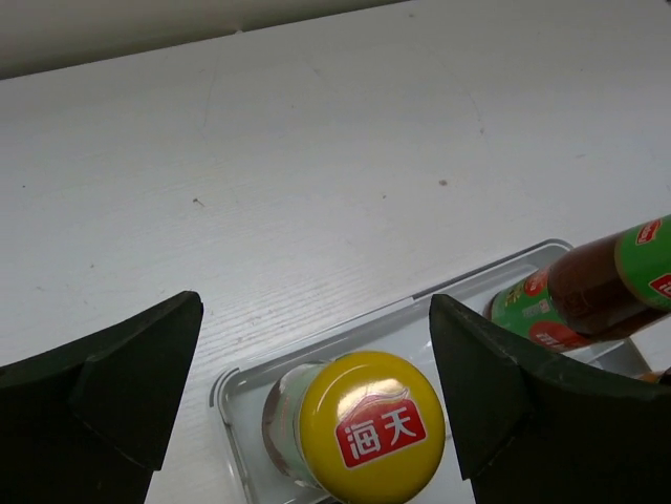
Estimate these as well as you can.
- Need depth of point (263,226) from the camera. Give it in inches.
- About 12.7 in from the camera.
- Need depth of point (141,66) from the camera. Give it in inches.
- About 14.7 in from the camera.
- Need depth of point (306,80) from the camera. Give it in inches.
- About 15.2 in from the camera.
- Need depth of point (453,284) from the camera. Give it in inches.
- About 10.9 in from the camera.
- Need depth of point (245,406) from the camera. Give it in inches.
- About 10.4 in from the camera.
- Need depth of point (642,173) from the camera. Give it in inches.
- About 15.1 in from the camera.
